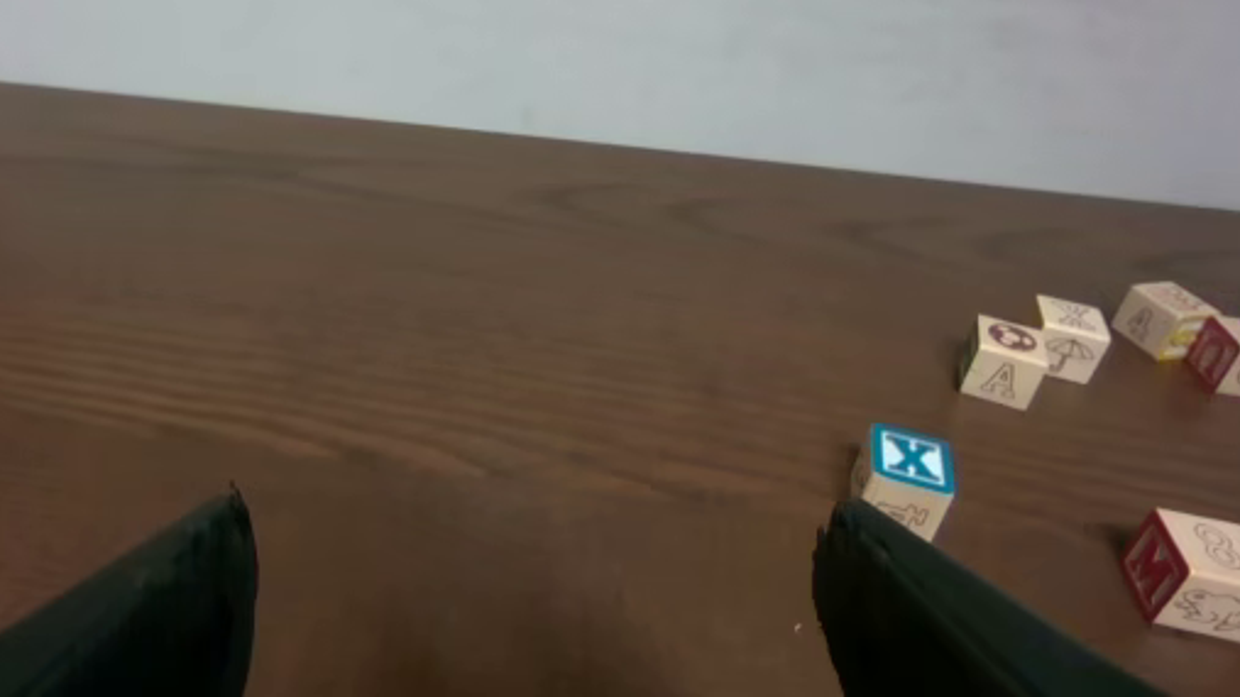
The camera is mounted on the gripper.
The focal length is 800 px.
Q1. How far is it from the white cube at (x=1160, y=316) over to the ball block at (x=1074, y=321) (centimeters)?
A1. 6.7 cm.

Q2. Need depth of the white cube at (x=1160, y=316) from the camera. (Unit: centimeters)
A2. 41.6 cm.

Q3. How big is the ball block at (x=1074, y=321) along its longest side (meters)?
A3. 0.040 m.

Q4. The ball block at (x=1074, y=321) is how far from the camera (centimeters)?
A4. 39.1 cm.

